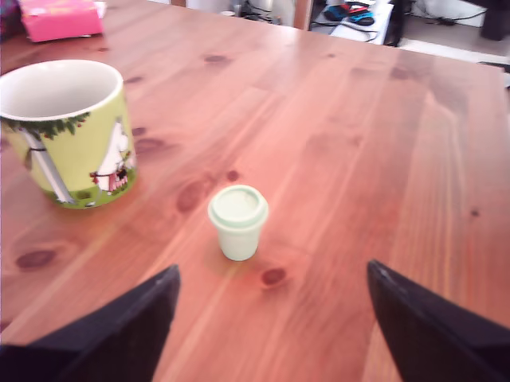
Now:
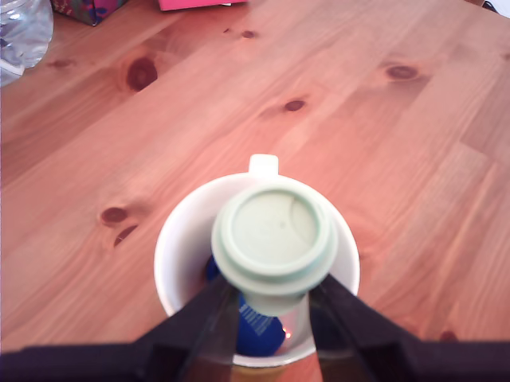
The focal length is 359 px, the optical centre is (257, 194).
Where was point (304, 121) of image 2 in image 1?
[140, 86]
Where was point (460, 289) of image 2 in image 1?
[242, 151]
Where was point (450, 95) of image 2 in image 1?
[247, 66]
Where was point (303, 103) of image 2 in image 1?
[141, 78]
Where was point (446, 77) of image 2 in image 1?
[245, 58]
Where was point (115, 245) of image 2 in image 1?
out of view
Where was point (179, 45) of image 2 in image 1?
[46, 58]
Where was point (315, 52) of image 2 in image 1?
[152, 53]
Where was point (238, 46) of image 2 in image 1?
[93, 55]
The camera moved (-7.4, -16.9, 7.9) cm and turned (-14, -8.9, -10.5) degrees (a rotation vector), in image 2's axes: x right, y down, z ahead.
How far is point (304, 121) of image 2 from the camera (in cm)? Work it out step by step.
Match in image 1: (140, 86)
Lens distortion: small
Corrected for the turn = (140, 86) rotated by (14, 8.9, 10.5) degrees = (221, -30)
Disparity in y = -30 - 121 = -151 px
Pixels from centre = -30 - 194 = -224 px
Depth = (focal length · move down - pixels from centre · move ahead) / disparity = (359 · (-16.9) - (-224) · 7.9) / (-151) = (-6067.1 - (-1769.6)) / (-151) = -4297.5 / (-151) = 28.5 cm
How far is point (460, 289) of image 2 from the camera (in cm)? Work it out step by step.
Match in image 1: (242, 151)
Lens distortion: small
Corrected for the turn = (242, 151) rotated by (14, 8.9, 10.5) degrees = (316, 60)
Disparity in y = 60 - 289 = -229 px
Pixels from centre = 60 - 194 = -134 px
Depth = (focal length · move down - pixels from centre · move ahead) / disparity = (359 · (-16.9) - (-134) · 7.9) / (-229) = (-6067.1 - (-1058.6)) / (-229) = -5008.5 / (-229) = 21.9 cm
